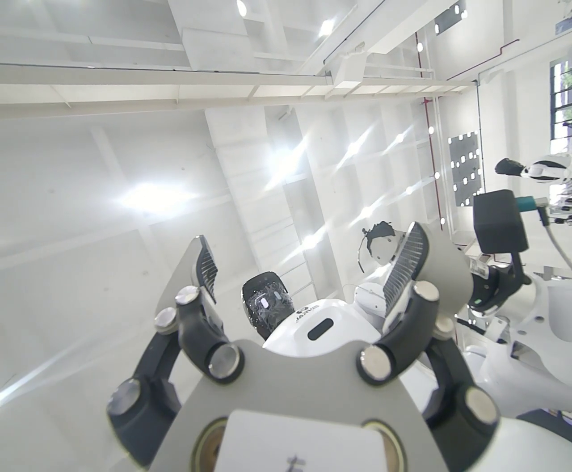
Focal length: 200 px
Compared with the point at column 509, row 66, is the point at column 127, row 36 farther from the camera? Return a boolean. false
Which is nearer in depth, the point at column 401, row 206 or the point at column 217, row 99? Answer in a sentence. The point at column 217, row 99 is in front.
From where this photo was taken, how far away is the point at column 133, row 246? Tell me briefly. 2.41 m.
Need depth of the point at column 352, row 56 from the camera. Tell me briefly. Roughly 2.46 m from the viewpoint.
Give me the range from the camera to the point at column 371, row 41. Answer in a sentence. I'd estimate 2.39 m.
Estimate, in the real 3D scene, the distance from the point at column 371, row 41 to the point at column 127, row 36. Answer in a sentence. That's roughly 2.85 m.
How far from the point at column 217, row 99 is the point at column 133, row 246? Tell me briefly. Just about 2.03 m.
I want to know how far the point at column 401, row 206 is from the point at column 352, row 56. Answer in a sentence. It comes to 3.96 m.
